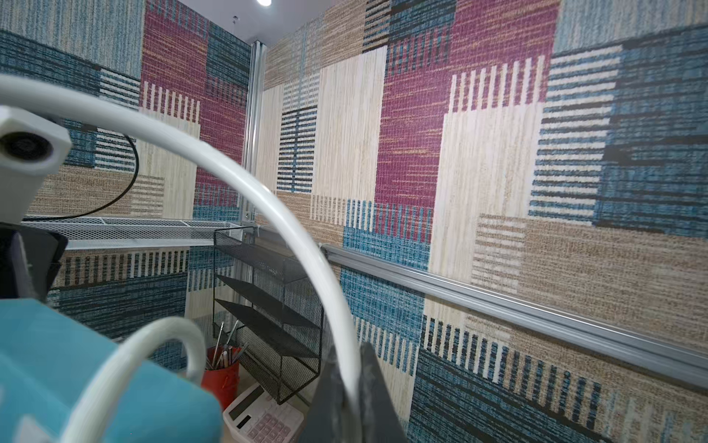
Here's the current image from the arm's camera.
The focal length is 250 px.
Question: Is the gap between the camera and the spot at pixel (478, 207) smaller than 100 centimeters?
Answer: Yes

Question: Of the two, the spot at pixel (639, 111) and the spot at pixel (302, 152), which is closest to the camera? Tell me briefly.
Answer: Should be the spot at pixel (639, 111).

Question: distance from the spot at pixel (183, 77) to the spot at pixel (203, 107)? Round it. Tell me briefly.
Answer: It comes to 8 centimeters.

Question: Depth check: which is nearer the camera, the spot at pixel (475, 356) or the spot at pixel (203, 107)? Tell me briefly.
Answer: The spot at pixel (475, 356).

Question: What's the distance to the spot at pixel (183, 77) from the camera position? Round it. Tell me briefly.
Answer: It's 68 centimeters away.

Question: What's the z-distance of the spot at pixel (112, 194) from the camera? Round it. Tell me briefly.
Answer: Somewhere near 60 centimeters.

